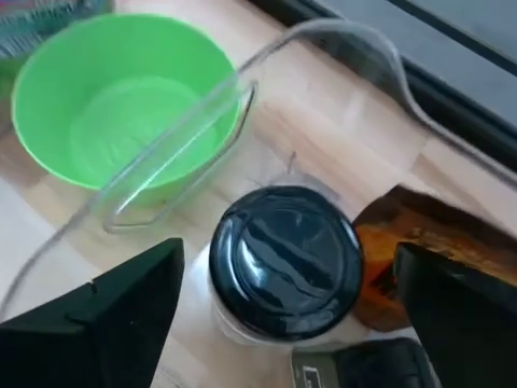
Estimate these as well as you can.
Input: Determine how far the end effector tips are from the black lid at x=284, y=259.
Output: Distance is 1.2 centimeters.
